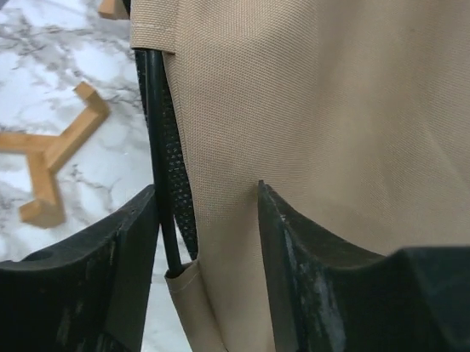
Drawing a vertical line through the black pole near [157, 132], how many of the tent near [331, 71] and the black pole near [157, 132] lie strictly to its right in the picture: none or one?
one
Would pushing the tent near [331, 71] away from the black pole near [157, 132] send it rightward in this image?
yes
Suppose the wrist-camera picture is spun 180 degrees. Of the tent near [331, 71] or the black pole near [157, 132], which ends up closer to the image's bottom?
the tent
